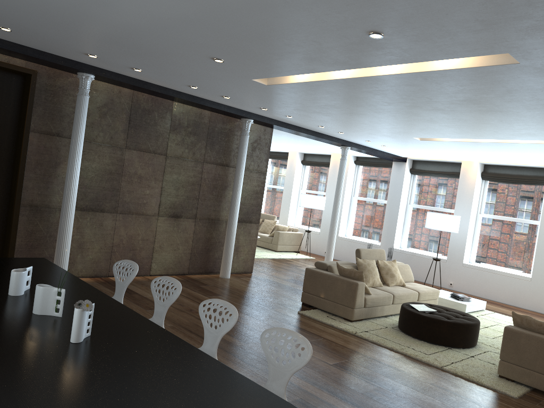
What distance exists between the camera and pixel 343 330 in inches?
244

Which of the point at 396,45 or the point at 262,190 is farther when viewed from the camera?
the point at 262,190

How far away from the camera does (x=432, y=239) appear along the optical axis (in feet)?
38.5

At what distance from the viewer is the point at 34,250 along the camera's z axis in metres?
6.48

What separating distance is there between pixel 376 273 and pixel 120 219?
4.15 m

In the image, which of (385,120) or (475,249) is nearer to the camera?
(385,120)

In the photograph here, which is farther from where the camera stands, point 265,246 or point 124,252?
point 265,246

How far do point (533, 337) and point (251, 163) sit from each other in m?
5.56

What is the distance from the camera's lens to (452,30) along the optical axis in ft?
10.9

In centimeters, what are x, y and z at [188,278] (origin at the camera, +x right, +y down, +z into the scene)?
(-142, 127, 804)

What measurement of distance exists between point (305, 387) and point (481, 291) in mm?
7621

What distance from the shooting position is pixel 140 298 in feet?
20.7

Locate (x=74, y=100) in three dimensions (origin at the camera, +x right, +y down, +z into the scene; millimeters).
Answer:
(-2768, -1449, 6608)

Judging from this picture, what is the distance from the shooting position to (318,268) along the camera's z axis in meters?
7.38

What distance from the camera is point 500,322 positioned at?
8.05 metres

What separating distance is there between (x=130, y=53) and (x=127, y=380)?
4162 mm

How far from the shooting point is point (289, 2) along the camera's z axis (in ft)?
10.7

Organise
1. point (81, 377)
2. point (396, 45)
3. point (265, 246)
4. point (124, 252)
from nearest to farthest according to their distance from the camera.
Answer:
point (81, 377)
point (396, 45)
point (124, 252)
point (265, 246)

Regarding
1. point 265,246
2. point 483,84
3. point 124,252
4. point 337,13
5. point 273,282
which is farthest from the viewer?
point 265,246

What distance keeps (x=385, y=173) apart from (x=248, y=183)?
17.3 ft

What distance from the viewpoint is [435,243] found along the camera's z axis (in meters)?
11.7

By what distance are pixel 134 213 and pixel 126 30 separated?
11.7 ft

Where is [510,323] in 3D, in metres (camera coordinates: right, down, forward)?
(4.11, 2.06, 8.13)
